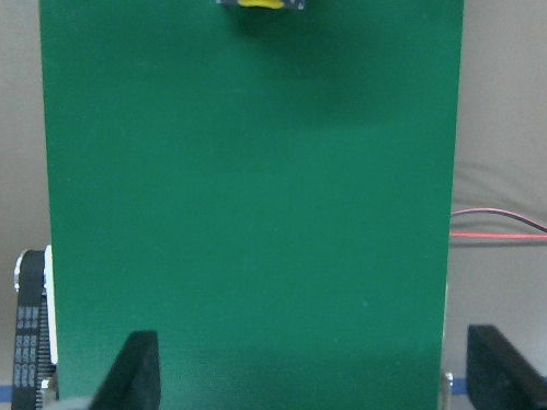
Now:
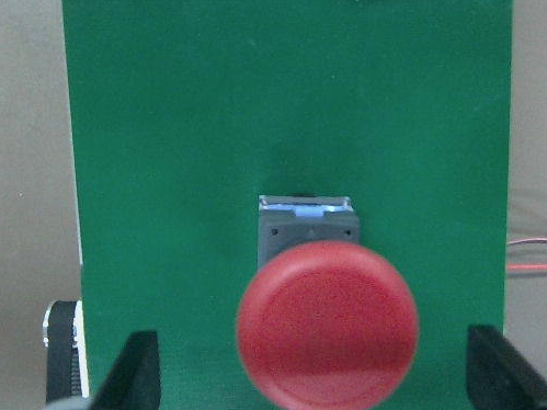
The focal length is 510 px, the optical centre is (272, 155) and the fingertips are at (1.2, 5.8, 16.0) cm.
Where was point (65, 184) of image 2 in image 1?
[38, 142]
